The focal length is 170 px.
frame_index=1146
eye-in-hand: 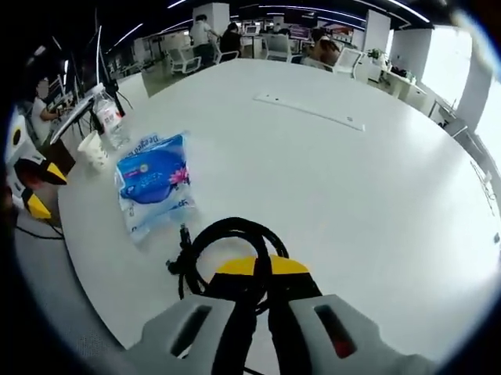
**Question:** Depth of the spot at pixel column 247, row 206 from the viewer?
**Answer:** The spot at pixel column 247, row 206 sits about 20.3 centimetres away.

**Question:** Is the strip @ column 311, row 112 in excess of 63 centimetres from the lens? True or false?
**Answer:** False.

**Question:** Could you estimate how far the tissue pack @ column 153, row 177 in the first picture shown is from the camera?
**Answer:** Looks like 21.0 centimetres.

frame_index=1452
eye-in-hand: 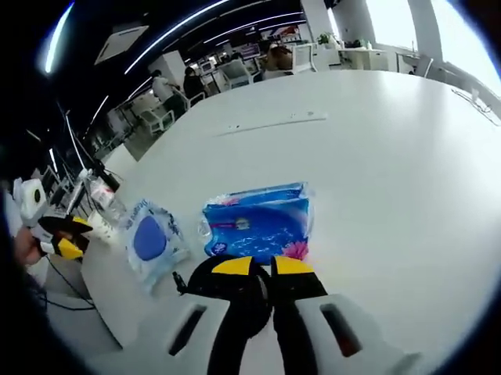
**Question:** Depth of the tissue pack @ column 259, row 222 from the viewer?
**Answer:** 19.3 centimetres, roughly.

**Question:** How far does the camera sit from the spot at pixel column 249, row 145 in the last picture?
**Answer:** About 34.9 centimetres.

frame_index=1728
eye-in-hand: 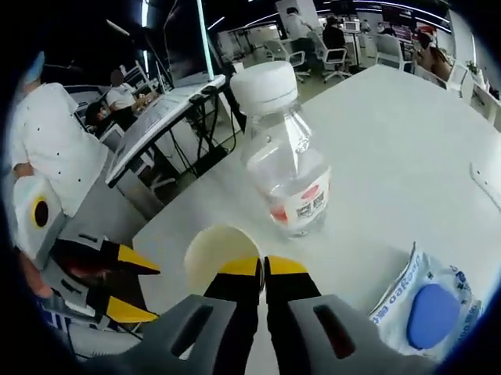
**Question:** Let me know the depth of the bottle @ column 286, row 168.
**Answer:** Looks like 8.9 centimetres.

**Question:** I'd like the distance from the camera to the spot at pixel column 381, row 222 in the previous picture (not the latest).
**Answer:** 15.0 centimetres, roughly.

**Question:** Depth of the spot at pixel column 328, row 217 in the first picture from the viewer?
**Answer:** I'd estimate 19.1 centimetres.

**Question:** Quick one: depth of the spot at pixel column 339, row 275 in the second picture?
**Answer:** 13.3 centimetres or so.

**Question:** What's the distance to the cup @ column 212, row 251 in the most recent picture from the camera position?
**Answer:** It's roughly 13.0 centimetres from the lens.

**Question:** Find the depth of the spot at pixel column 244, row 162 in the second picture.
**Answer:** 31.1 centimetres from the camera.

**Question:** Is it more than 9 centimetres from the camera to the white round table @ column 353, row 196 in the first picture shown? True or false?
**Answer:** True.

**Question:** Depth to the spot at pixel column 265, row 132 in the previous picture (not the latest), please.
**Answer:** I'd say 36.9 centimetres.

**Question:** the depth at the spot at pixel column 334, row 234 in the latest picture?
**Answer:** It's roughly 17.0 centimetres from the lens.

